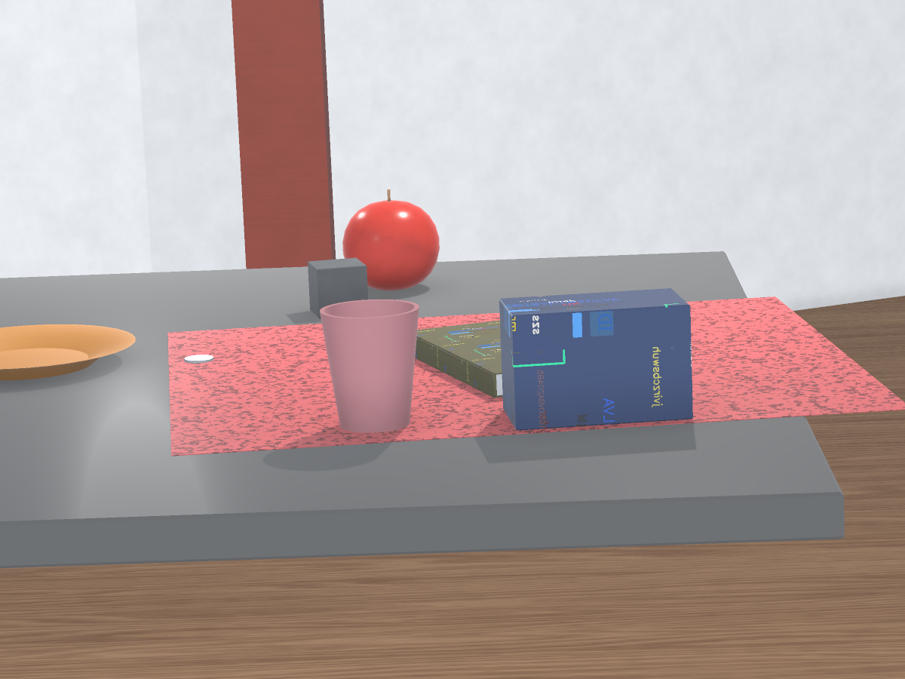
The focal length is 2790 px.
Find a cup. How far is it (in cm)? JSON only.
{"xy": [372, 361], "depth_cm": 186.9}
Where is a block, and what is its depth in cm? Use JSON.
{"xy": [336, 282], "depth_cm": 229.0}
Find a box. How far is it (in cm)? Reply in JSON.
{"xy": [596, 358], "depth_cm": 187.0}
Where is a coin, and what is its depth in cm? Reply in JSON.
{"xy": [198, 358], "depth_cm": 214.2}
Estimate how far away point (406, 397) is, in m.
1.89
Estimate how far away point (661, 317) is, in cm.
187.0
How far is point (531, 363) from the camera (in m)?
1.87
